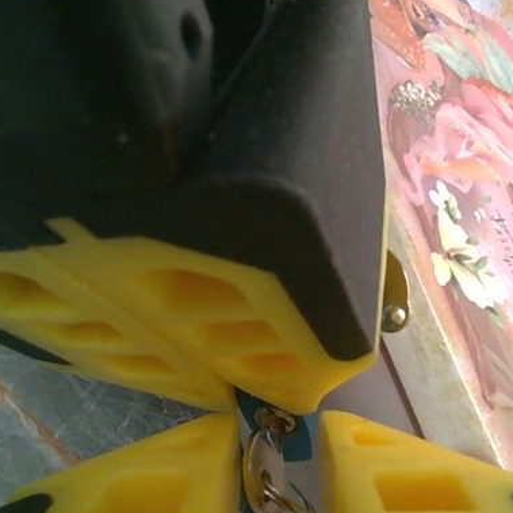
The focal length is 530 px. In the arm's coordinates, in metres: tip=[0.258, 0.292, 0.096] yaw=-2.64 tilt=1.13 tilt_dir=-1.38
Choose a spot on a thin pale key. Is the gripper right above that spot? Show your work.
Thin pale key: pixel (272, 478)
Where the gripper would land: (277, 438)
Offset right in the picture ≈ 0.002 m
Offset up in the picture ≈ -0.006 m
Picture right, in the arm's axes = (cos(yaw), sin(yaw)) = (cos(-2.64), sin(-2.64)) = (-0.877, -0.481)
Picture up, in the arm's axes = (-sin(yaw), cos(yaw)) = (0.481, -0.877)
Move = offset right × picture right + offset up × picture up = 0.002 × (-0.877, -0.481) + (-0.006) × (0.481, -0.877) = (-0.005, 0.004) m
Target = tip + move = (0.258, 0.292) + (-0.005, 0.004) = (0.253, 0.296) m
Distance to move = √((-0.005)² + 0.004²) = 0.006 m
Lined up (within 0.02 m)? 0.006 < 0.02, so yes
